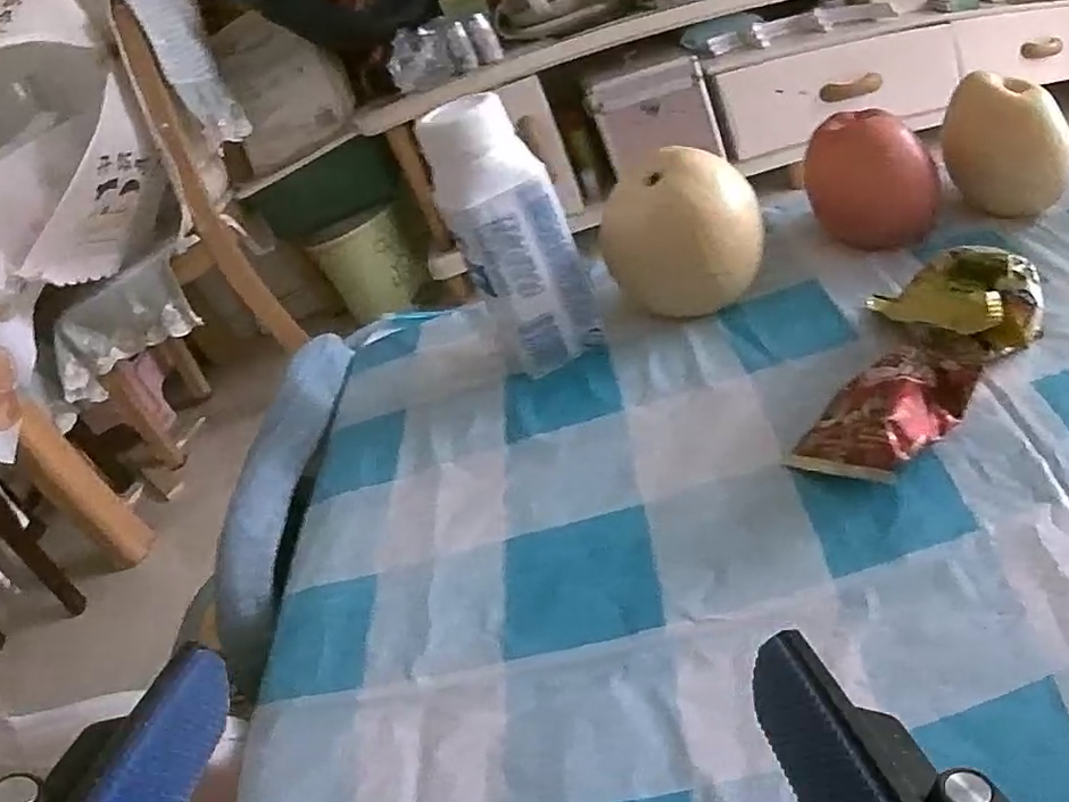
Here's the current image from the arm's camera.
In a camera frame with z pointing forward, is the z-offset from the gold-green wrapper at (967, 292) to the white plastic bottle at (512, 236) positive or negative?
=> positive
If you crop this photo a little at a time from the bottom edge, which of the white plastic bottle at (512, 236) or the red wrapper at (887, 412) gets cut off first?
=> the red wrapper
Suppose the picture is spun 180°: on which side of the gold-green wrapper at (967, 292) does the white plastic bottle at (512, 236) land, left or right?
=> right
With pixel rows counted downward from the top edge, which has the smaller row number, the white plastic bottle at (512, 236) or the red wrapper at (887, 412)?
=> the white plastic bottle
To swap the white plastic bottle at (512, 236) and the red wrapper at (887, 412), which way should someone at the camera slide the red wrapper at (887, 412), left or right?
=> left
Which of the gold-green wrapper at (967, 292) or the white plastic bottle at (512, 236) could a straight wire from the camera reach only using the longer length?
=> the white plastic bottle
